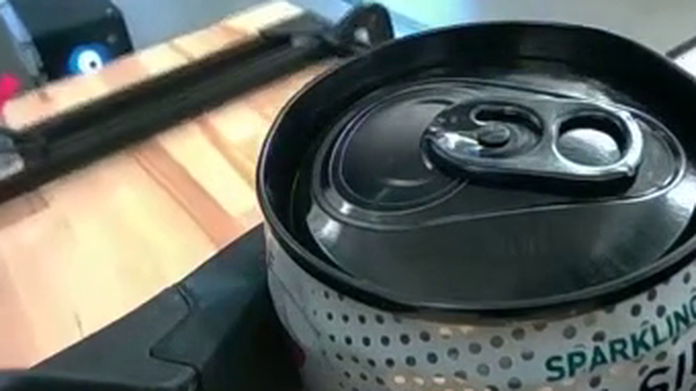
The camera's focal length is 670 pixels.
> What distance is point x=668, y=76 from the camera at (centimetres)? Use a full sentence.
Point x=668, y=76 has a depth from the camera of 7.7 cm.
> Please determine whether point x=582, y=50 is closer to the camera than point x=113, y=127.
Yes
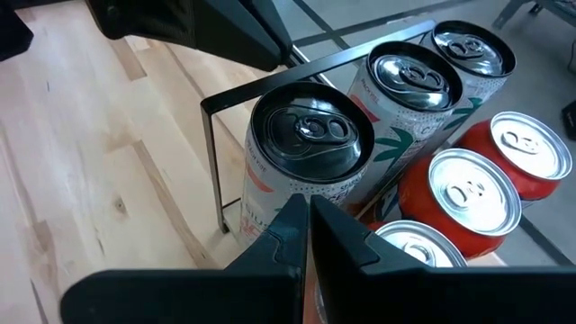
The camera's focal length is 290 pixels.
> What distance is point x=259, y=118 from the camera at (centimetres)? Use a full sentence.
Point x=259, y=118 has a depth from the camera of 13.1 cm.
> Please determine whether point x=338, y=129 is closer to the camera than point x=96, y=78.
Yes
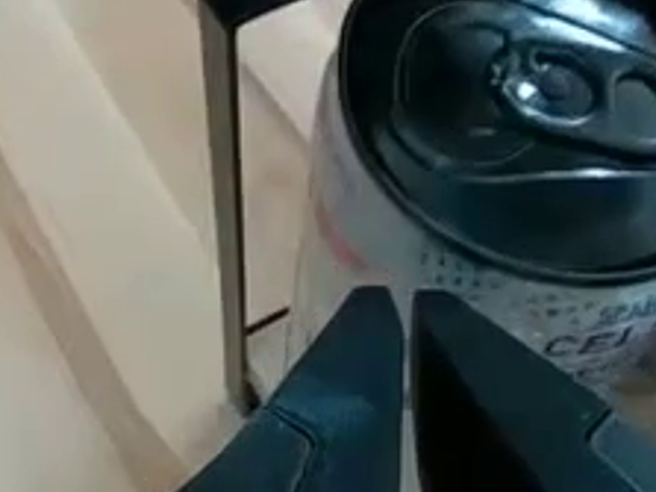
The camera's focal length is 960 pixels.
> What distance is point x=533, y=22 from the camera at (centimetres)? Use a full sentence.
Point x=533, y=22 has a depth from the camera of 12.1 cm.
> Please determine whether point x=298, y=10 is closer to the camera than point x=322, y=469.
No
